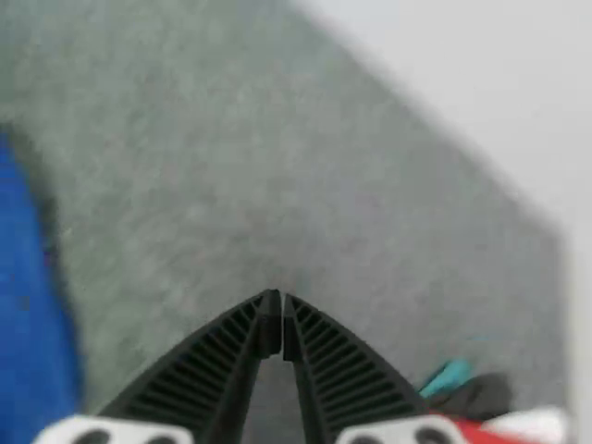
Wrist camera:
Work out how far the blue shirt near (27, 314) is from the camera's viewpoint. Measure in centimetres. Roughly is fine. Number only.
20
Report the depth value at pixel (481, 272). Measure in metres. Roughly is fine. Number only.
0.44
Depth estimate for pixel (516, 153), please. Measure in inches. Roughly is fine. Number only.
19
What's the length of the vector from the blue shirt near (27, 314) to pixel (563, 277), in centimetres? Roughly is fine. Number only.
58
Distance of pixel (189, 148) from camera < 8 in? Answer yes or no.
no
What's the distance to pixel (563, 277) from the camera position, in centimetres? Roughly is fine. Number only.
55
